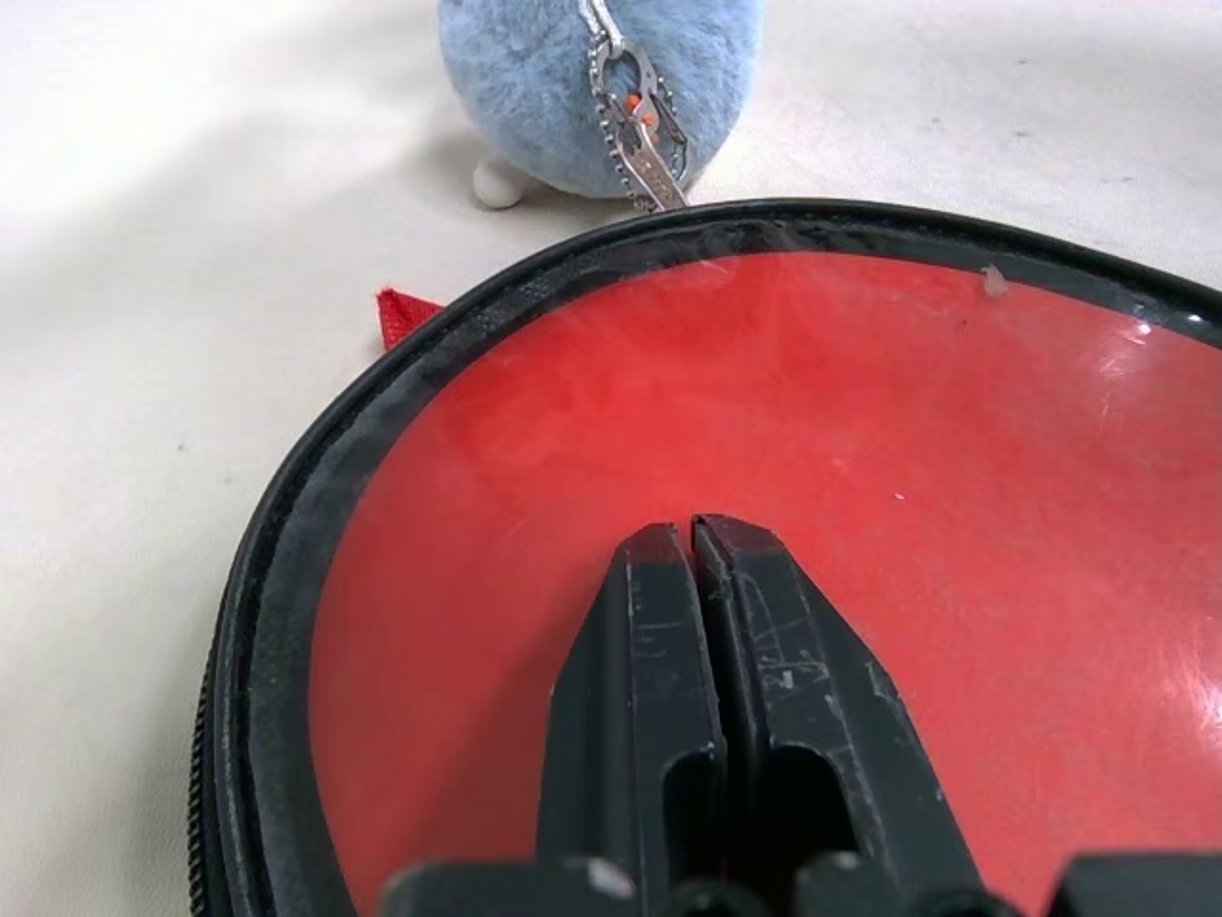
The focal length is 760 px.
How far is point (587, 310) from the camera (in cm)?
13.4
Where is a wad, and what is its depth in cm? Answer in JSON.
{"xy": [575, 77], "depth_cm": 15.5}
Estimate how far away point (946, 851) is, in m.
0.054
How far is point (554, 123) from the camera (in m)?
0.162
